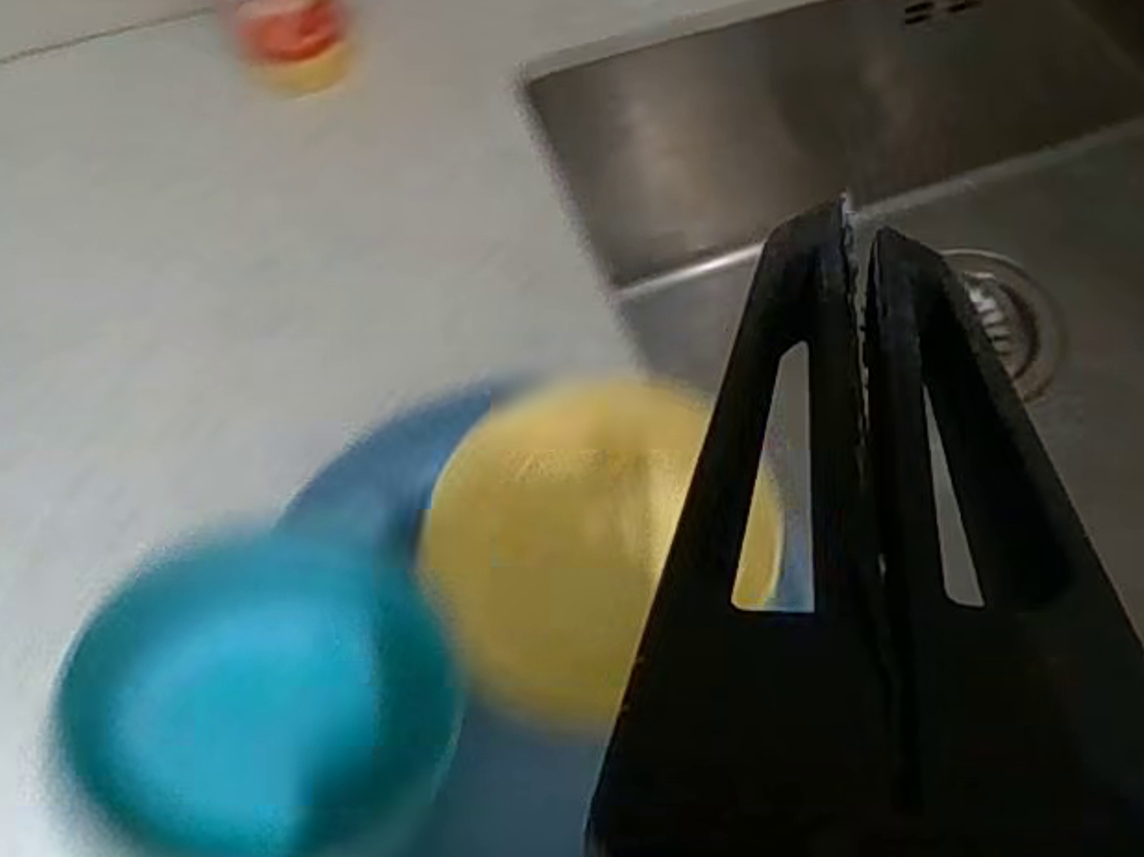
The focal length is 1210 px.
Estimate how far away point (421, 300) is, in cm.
53.1
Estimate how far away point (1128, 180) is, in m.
0.881
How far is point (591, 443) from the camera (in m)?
0.459
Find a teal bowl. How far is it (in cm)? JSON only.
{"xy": [261, 691], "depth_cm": 40.2}
